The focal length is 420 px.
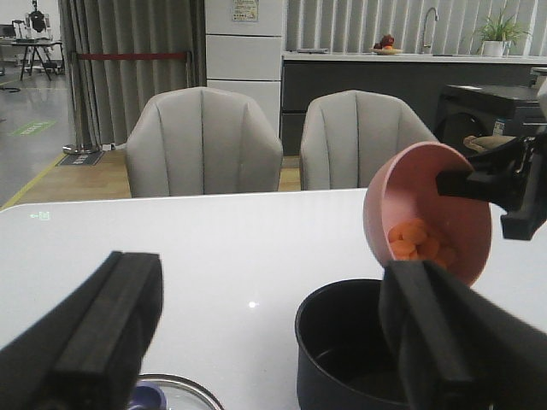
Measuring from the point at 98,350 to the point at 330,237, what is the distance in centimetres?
68.0

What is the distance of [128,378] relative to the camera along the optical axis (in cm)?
8.5

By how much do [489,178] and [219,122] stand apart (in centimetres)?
103.1

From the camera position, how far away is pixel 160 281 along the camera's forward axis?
0.107 m

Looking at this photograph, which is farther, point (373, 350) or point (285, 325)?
point (285, 325)

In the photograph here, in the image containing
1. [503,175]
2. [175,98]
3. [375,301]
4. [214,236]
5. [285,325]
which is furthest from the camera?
[175,98]

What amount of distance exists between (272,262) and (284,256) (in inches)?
1.06

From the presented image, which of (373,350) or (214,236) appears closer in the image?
(373,350)

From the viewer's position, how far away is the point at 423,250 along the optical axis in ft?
1.259

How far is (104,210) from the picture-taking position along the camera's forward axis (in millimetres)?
811

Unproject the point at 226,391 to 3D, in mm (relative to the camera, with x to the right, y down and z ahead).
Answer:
(-48, 204, 418)

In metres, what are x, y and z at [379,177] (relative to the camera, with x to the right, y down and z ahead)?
(0.087, -0.007, 0.345)

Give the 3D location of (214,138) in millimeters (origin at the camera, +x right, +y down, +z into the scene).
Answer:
(-188, -147, 1309)

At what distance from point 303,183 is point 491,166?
3.012 feet

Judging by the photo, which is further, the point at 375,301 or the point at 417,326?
the point at 375,301

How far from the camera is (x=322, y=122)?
4.347ft

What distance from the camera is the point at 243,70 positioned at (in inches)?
111.98

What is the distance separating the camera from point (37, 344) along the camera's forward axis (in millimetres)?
73

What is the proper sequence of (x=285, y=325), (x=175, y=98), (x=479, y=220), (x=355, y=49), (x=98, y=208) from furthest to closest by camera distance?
(x=355, y=49) → (x=175, y=98) → (x=98, y=208) → (x=285, y=325) → (x=479, y=220)

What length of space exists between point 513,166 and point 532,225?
0.204 feet

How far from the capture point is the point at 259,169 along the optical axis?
1282 millimetres

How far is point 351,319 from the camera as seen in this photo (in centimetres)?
46.6

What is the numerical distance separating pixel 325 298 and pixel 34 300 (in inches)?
15.03
